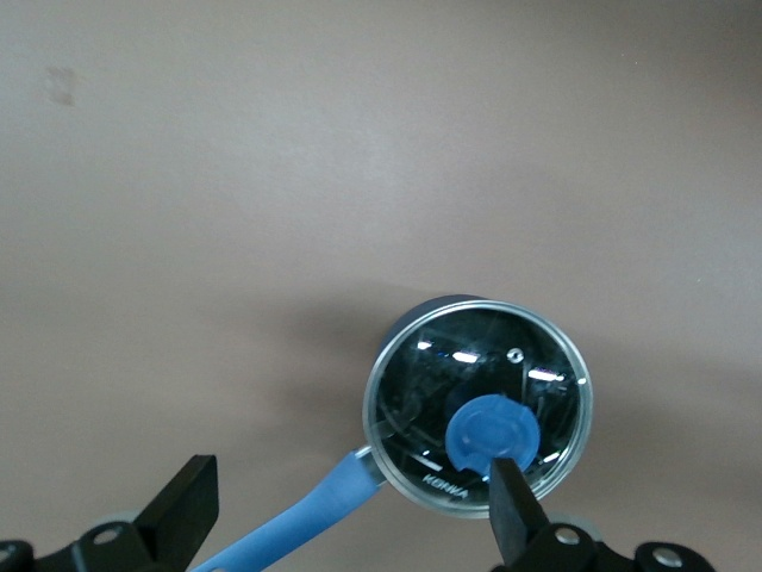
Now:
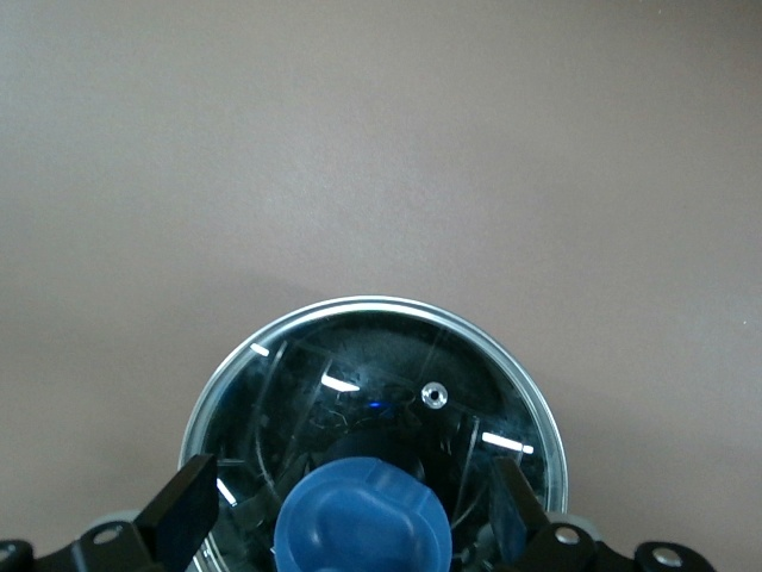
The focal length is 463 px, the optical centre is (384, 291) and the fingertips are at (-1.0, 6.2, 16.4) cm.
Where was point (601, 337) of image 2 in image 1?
[604, 299]
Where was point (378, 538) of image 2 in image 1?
[497, 435]
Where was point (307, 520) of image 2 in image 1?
[462, 432]
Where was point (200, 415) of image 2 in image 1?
[374, 381]
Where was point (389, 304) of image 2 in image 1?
[483, 304]
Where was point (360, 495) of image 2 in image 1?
[487, 415]
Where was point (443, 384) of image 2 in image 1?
[520, 348]
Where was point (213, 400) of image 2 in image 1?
[381, 372]
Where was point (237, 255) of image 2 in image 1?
[351, 268]
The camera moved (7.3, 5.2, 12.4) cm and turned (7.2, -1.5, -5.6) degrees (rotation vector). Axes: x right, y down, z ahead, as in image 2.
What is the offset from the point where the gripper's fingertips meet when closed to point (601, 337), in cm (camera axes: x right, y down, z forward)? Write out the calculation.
Match in image 1: (604, 299)
Lens distortion: small
With the camera's turn undone = (604, 299) rotated by (-7.2, 1.5, 5.6) degrees = (617, 381)
Parallax in y = 381 - 337 = 44 px
Pixels from centre = 381 - 291 = 90 px
Depth = (focal length * move down - pixels from centre * move ahead) / parallax = (463 * 5.2 - 90 * 12.4) / 44 = (2407.6 - 1116) / 44 = 1291.6 / 44 = 29.4 cm
Right of the camera = (x - centre x) * depth / focal length = (601 - 384) * 29.4 / 463 = 13.8 cm
Down from the camera = (y - centre y) * depth / focal length = (337 - 291) * 29.4 / 463 = 2.9 cm
From the fingertips = (right, down, depth) - fingertips = (13.8, 2.9, 29.4) - (-1.0, 6.2, 16.4) = (14.8, -3.3, 13.0) cm
Between the fingers? no
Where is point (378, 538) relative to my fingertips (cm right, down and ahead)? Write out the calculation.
Match in image 1: (497, 435)
Lens distortion: small
With the camera's turn undone = (497, 435) rotated by (-7.2, 1.5, 5.6) degrees = (498, 515)
Parallax in x = 498 - 378 = 120 px
Pixels from centre = 498 - 384 = 114 px
Depth = (focal length * move right - pixels from centre * move ahead) / parallax = (463 * 7.3 - 114 * 12.4) / 120 = (3379.9 - 1413.6) / 120 = 1966.3 / 120 = 16.4 cm
Right of the camera = (x - centre x) * depth / focal length = (378 - 384) * 16.4 / 463 = -0.2 cm
Down from the camera = (y - centre y) * depth / focal length = (538 - 291) * 16.4 / 463 = 8.7 cm
From the fingertips = (right, down, depth) - fingertips = (-0.2, 8.7, 16.4) - (-1.0, 6.2, 16.4) = (0.8, 2.5, 0.0) cm
Between the fingers? no
